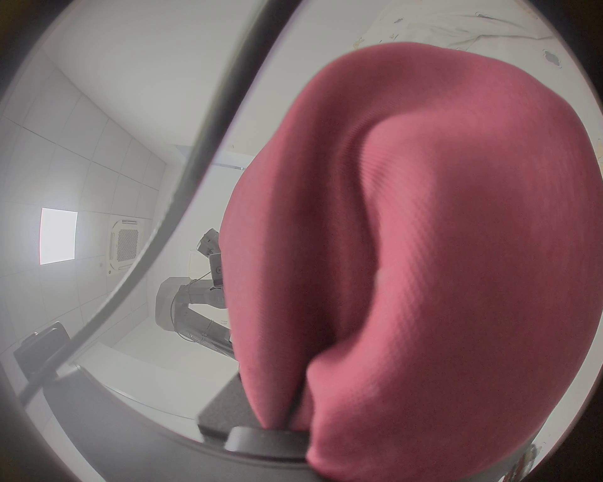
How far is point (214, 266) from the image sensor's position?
217mm
